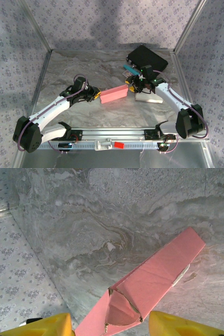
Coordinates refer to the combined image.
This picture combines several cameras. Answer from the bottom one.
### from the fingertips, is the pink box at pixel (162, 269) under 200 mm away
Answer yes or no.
Yes.

